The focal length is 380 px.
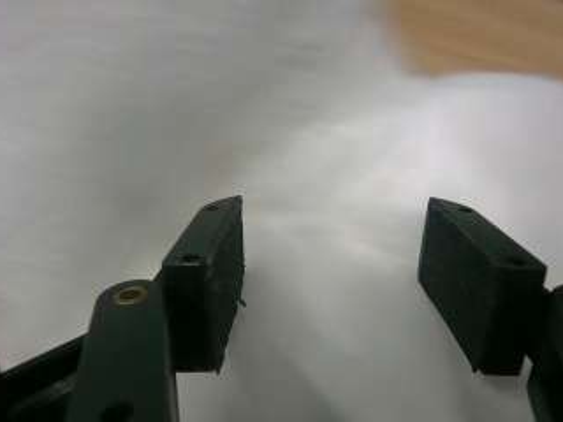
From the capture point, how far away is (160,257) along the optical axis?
17.7 centimetres

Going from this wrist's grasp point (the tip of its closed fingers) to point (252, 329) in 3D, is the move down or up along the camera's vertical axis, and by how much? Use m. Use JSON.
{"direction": "down", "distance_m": 0.037}

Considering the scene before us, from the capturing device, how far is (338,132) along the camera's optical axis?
0.219m

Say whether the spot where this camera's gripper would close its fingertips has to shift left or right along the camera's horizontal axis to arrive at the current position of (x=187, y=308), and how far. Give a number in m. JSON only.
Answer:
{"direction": "left", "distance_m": 0.031}

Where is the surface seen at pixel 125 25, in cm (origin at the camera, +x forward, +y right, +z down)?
(31.3, -12.6, -15.1)

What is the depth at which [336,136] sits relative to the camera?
0.710 ft

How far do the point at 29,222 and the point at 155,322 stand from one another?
16.9cm

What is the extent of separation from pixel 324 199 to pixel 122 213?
0.101m

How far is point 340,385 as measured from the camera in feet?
0.392

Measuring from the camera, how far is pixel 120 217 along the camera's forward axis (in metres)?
0.193

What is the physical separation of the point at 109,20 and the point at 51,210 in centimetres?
20.3

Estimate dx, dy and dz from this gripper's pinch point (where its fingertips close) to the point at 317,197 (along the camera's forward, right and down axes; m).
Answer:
(0.079, 0.005, -0.013)

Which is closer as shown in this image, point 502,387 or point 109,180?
point 502,387

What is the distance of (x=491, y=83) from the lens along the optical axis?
0.800ft

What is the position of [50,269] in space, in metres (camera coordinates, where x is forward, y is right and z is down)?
(0.176, -0.105, 0.027)

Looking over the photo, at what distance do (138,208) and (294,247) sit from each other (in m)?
0.084

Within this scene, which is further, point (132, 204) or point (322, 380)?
point (132, 204)

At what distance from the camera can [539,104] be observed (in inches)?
9.00

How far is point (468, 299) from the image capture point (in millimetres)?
82

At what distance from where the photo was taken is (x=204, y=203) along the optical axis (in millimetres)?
194

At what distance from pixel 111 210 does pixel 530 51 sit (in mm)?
296

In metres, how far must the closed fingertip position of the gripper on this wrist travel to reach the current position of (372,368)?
0.054

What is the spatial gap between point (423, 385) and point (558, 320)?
72 millimetres

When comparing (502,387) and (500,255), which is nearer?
(500,255)

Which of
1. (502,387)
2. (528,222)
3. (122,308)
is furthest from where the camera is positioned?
(528,222)

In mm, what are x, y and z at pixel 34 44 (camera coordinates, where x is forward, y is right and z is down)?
(303, -192, -130)

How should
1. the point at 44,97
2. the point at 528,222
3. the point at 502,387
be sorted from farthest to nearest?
the point at 44,97, the point at 528,222, the point at 502,387
